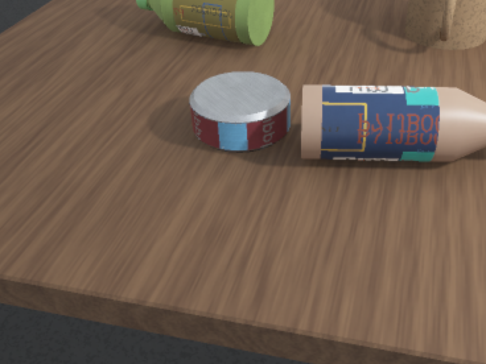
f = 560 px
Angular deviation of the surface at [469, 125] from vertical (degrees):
27°
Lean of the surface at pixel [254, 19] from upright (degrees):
0°
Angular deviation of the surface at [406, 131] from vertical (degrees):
20°
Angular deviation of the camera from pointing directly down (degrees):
53°
